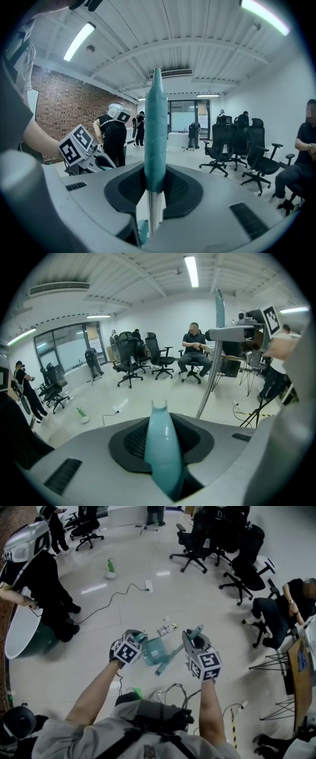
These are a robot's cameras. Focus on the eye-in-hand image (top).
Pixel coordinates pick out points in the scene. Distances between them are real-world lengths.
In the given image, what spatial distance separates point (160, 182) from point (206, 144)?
5.563 feet

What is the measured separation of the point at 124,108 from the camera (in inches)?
40.36

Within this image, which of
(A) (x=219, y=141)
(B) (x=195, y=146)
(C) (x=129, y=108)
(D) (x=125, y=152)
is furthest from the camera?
(C) (x=129, y=108)

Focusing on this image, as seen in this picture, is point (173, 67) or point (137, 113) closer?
point (173, 67)

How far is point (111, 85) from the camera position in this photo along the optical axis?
2.788m

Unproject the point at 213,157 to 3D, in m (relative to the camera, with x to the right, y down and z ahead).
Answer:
(1.076, 0.593, 1.117)

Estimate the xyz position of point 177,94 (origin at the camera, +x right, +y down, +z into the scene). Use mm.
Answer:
(1297, -1929, 4285)

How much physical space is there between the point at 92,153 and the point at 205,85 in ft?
13.798

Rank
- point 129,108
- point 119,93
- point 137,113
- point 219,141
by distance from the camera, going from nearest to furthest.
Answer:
point 219,141 < point 119,93 < point 129,108 < point 137,113

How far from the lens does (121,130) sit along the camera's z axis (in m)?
1.060

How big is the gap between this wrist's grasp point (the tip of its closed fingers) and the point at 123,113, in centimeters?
106.0

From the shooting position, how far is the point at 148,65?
77.32 inches

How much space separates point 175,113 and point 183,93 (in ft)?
4.331

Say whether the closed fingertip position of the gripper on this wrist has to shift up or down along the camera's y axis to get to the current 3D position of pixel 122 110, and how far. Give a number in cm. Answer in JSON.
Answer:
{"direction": "up", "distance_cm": 26.9}

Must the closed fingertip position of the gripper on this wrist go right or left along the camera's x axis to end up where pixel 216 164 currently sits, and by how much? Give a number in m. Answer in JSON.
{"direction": "right", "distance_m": 1.296}

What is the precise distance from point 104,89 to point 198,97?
495.0 cm

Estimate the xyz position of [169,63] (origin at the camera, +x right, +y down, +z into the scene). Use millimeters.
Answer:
(425, -1908, 1892)

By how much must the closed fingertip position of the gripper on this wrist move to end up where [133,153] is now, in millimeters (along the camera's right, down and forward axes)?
(-770, 918, 2381)

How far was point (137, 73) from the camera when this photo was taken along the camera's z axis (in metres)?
2.424

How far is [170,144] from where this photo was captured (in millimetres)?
3491

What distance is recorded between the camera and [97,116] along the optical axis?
7.850 ft

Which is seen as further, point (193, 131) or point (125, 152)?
point (193, 131)

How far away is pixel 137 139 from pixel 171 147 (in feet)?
5.057

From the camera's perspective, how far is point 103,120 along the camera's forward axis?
3.156 feet

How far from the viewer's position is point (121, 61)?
152.2 centimetres

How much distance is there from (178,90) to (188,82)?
1.383m

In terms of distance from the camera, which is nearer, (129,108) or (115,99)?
(115,99)
